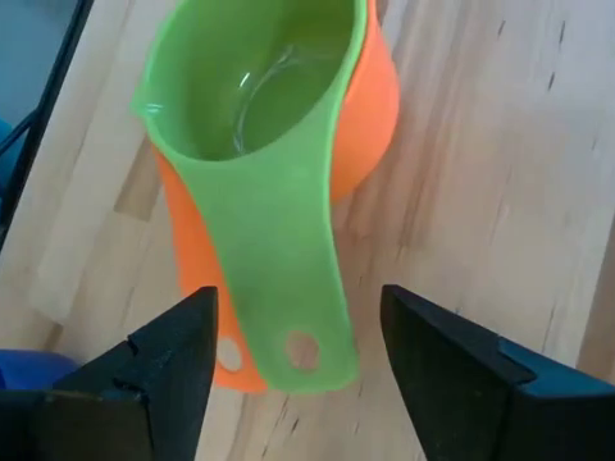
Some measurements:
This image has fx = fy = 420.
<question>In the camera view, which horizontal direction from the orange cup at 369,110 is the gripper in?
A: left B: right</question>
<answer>A</answer>
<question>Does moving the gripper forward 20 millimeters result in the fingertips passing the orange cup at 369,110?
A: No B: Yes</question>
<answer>A</answer>
